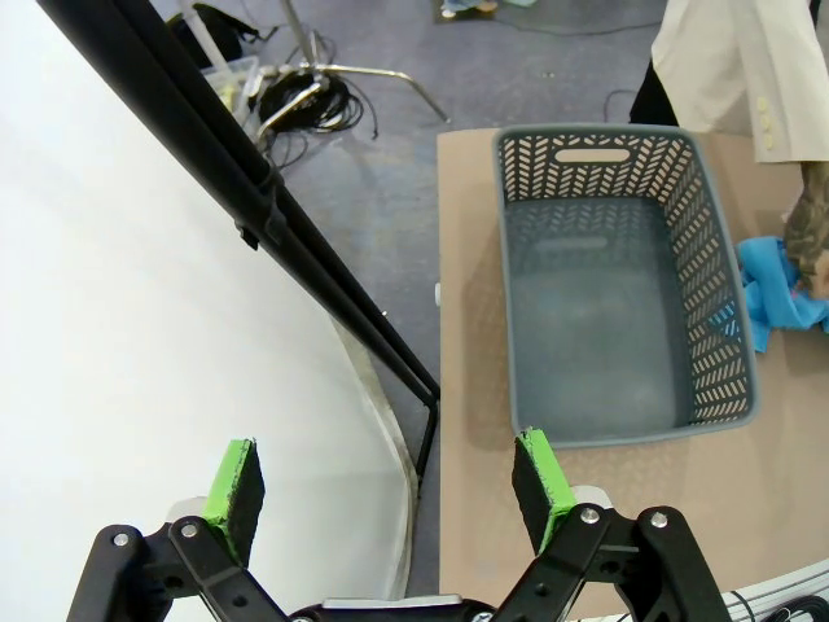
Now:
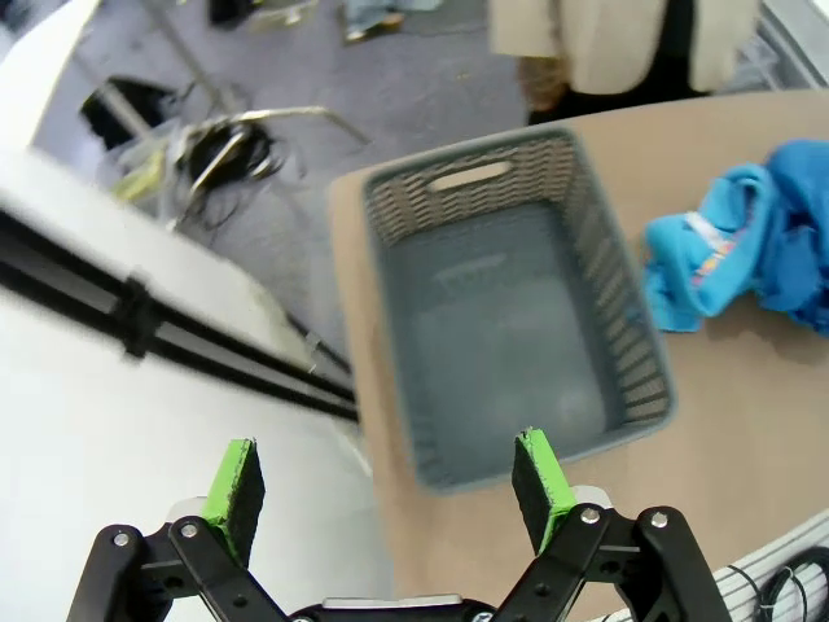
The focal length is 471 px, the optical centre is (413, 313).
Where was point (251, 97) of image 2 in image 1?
[335, 52]
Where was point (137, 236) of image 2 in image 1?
hidden
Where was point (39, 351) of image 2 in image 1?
[103, 238]
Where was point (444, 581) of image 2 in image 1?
[492, 549]
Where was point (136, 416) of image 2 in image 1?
[189, 328]
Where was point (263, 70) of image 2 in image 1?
[351, 28]
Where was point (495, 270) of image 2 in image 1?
[595, 252]
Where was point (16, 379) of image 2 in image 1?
[76, 258]
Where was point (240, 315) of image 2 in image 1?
hidden
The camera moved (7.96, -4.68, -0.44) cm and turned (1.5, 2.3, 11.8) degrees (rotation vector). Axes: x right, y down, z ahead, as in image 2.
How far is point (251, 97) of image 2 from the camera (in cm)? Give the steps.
Same point in image 1: (335, 52)
Lens distortion: too large to triangulate
Depth ≈ 192.4 cm
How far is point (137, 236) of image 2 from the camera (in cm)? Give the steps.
Same point in image 1: hidden, so can't triangulate
Depth ≈ 109.0 cm
